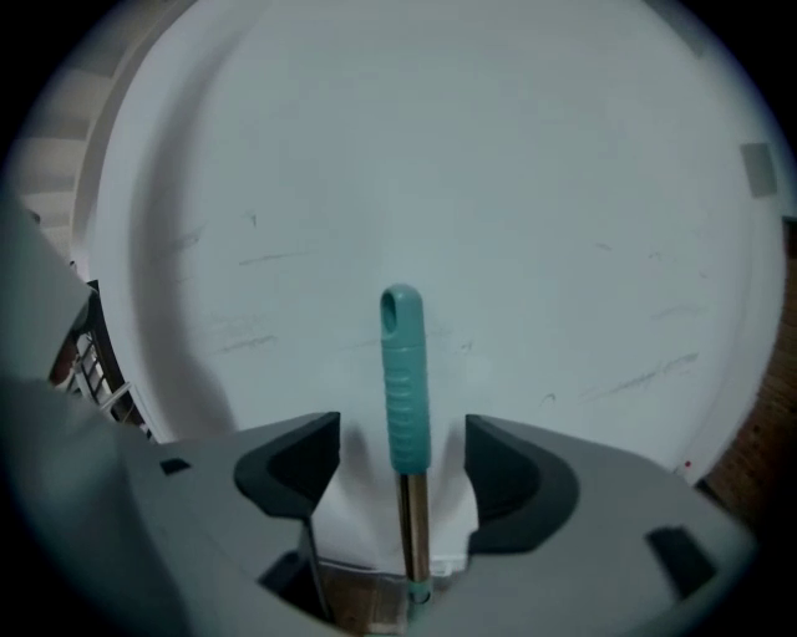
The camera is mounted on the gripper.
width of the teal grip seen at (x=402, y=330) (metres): 0.020
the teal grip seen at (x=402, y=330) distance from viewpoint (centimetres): 8.8
